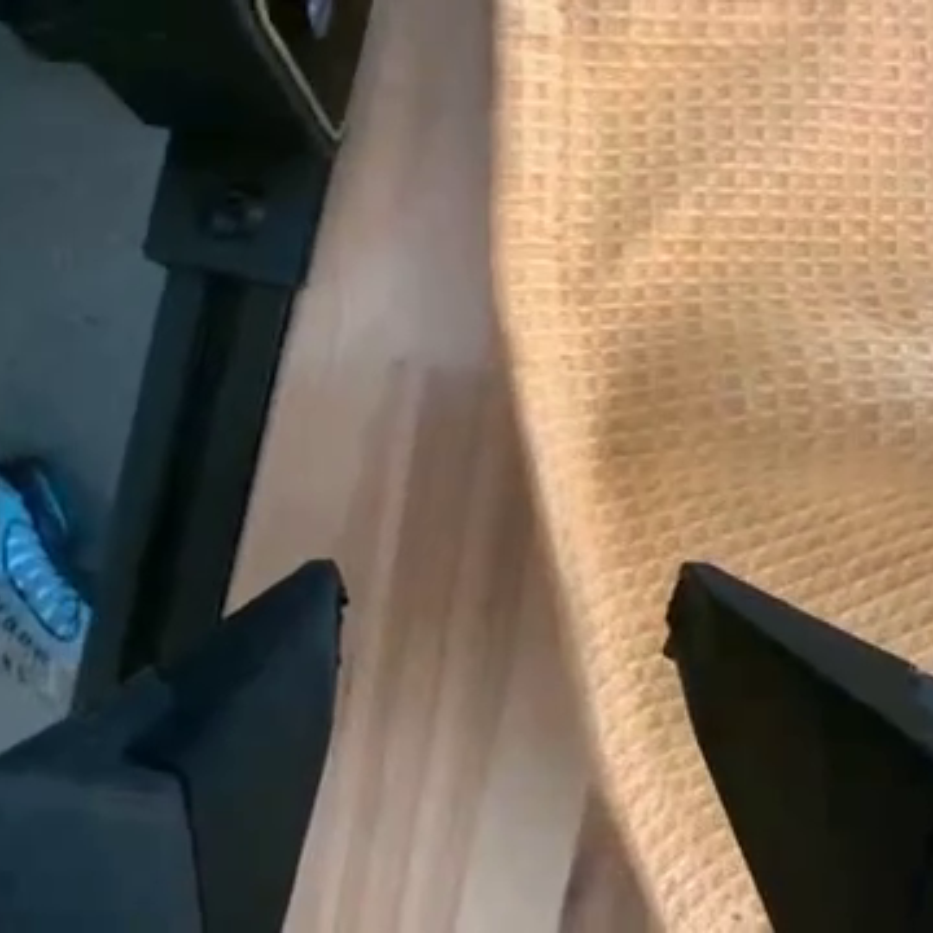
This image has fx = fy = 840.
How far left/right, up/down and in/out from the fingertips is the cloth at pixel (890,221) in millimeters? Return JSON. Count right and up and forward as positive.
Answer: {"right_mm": 56, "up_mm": 46, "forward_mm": 37}
